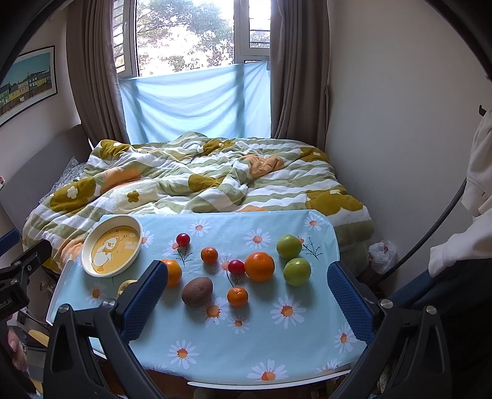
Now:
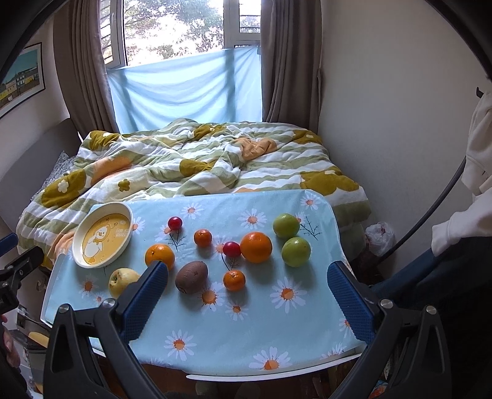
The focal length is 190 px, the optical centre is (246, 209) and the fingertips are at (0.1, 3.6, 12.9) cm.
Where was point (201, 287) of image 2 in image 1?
[206, 301]
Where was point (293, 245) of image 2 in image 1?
[294, 266]
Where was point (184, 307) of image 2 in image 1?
[189, 319]
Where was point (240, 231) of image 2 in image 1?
[244, 250]
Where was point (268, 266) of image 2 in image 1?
[270, 284]
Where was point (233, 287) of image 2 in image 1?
[236, 303]
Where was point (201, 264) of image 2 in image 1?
[206, 280]
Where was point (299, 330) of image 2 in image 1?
[297, 345]
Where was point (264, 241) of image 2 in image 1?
[267, 261]
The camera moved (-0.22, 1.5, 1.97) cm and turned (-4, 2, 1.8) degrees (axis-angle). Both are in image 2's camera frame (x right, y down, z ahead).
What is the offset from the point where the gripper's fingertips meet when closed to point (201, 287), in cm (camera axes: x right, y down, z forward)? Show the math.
Match in image 1: (206, 301)
Lens distortion: too large to triangulate
Depth by eye ≈ 29.4 cm
Right of the camera ≈ -7.6 cm
Down from the camera ≈ 13.1 cm
From the fingertips = (right, down, depth) − fingertips = (-7.6, 13.1, 29.4) − (0.1, 3.6, 12.9) = (-7.7, 9.5, 16.5) cm
Between the fingers? no
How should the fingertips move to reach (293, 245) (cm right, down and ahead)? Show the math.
Match in image 1: (294, 266)
Lens distortion: small
With the camera's turn undone = (294, 266) rotated by (4, -2, -1.8) degrees = (288, 250)
Parallax in x = 288 − 293 = -5 px, too small to triangulate
Depth by eye ≈ 31.4 cm
Right of the camera ≈ 8.0 cm
Down from the camera ≈ 6.1 cm
From the fingertips = (right, down, depth) − fingertips = (8.0, 6.1, 31.4) − (0.1, 3.6, 12.9) = (7.9, 2.5, 18.5) cm
Between the fingers? no
